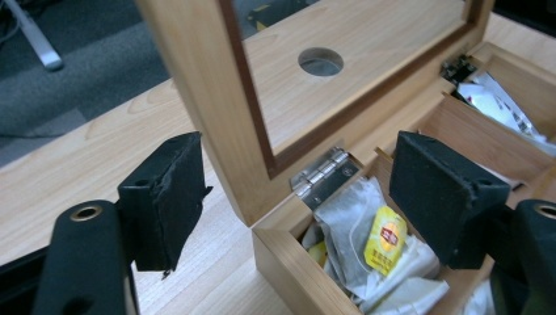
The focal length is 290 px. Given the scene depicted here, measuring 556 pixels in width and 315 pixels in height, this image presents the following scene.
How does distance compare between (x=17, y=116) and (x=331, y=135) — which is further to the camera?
(x=17, y=116)

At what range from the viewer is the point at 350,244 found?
0.139 m

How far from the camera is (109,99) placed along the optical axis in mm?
1147

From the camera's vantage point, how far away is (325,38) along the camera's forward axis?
33.8 cm

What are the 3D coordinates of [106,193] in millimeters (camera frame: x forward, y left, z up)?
(217, 131, -27)

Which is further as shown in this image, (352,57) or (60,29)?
(60,29)

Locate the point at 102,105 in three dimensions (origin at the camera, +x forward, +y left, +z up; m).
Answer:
(1.125, 0.697, 0.208)

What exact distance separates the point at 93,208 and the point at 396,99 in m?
0.161

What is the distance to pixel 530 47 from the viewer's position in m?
0.340

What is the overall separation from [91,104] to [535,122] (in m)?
1.326

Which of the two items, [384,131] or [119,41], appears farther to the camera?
[119,41]

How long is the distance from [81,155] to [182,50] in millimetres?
208

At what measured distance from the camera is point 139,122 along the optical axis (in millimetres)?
258

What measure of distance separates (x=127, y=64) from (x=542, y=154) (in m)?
1.435

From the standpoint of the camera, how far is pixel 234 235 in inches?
7.98

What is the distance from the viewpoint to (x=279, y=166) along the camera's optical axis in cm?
13.0

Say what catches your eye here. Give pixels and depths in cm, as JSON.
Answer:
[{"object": "hinge", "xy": [320, 175], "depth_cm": 14.6}, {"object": "yellow-tagged bag", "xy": [386, 238], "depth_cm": 15.0}]

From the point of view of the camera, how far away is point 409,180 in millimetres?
95
